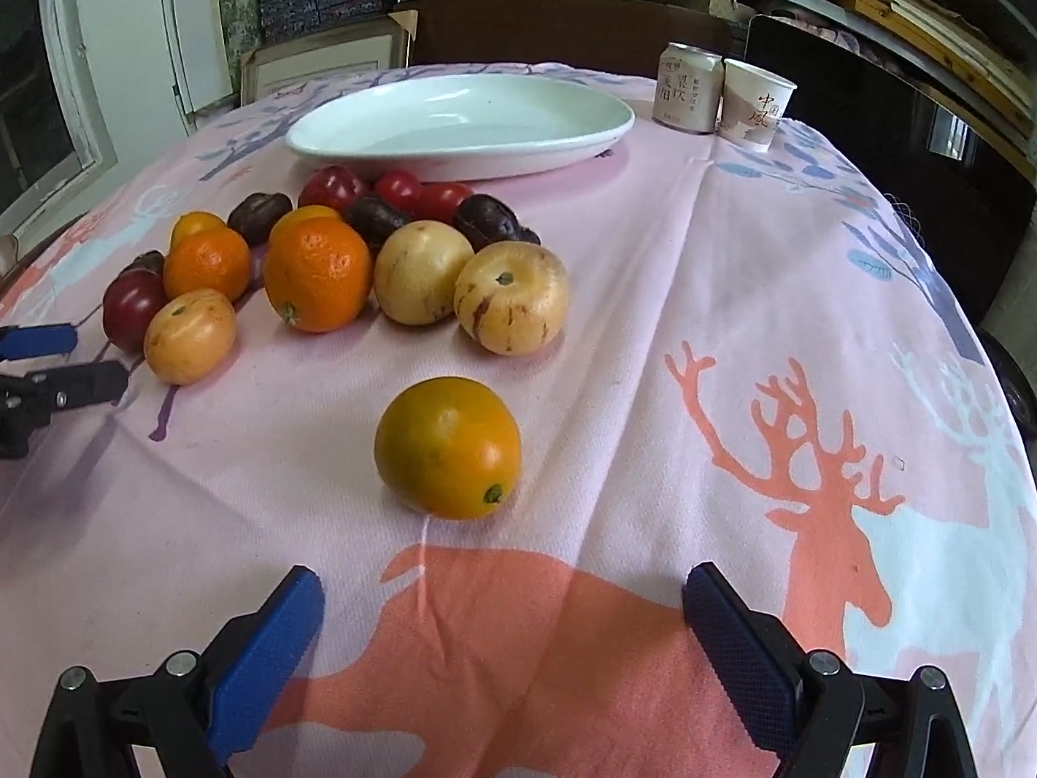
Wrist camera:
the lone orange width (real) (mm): 38
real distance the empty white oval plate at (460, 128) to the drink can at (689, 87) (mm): 220
